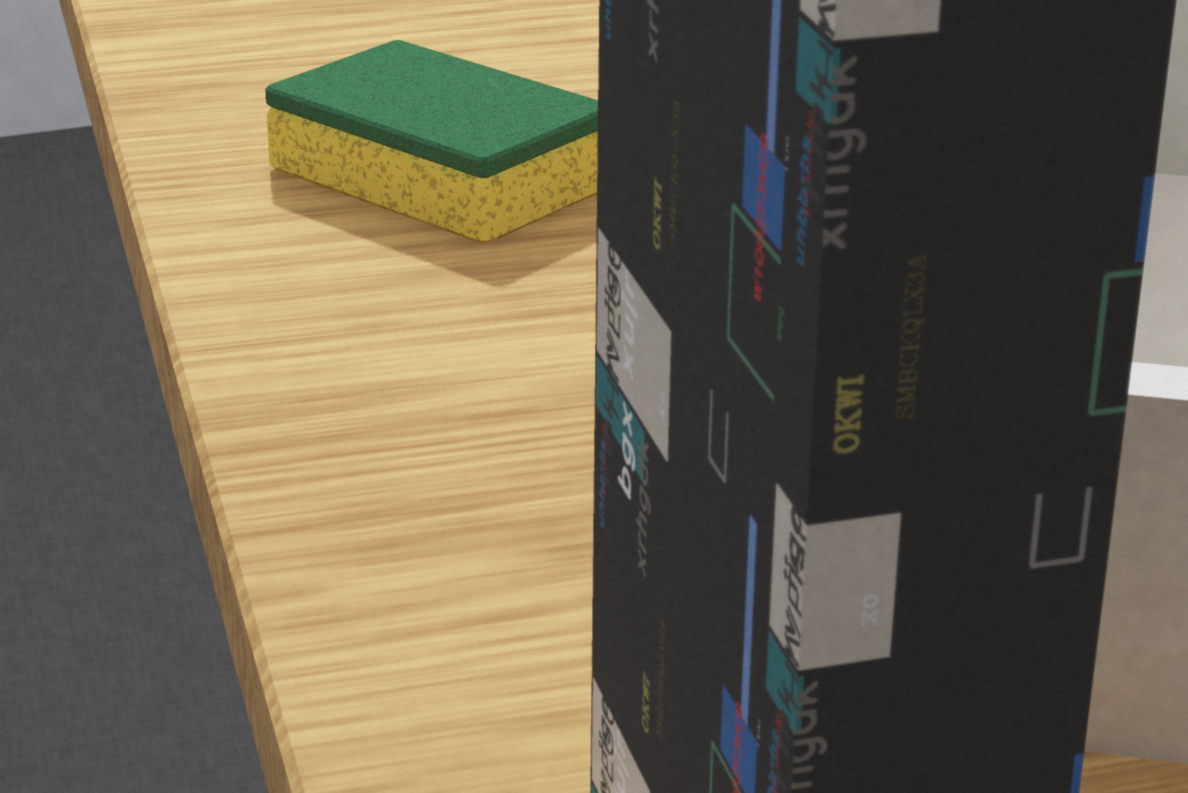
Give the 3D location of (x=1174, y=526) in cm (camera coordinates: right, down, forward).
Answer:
(10.3, 2.3, 43.6)

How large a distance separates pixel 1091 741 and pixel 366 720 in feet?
0.447

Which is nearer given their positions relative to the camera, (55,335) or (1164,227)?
(1164,227)

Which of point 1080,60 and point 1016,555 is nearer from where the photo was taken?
point 1080,60

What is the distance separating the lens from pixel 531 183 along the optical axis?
2.197 ft

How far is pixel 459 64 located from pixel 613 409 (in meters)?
0.355

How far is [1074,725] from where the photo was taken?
322 millimetres

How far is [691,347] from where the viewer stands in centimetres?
33.4

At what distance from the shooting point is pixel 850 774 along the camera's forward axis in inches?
12.42

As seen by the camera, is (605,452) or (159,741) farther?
(159,741)

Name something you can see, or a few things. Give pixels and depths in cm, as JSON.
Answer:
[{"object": "sponge", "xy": [436, 138], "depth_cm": 66.4}]

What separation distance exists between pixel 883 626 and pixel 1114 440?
3.6 cm

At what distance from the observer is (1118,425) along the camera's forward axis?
302mm

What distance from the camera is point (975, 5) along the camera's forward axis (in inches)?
10.66

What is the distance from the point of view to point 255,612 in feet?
1.643

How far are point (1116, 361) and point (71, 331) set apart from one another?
7.668ft

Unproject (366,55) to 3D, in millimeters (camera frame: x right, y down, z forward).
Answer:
(-67, -100, 723)

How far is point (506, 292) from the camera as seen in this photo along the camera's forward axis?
2.094 ft
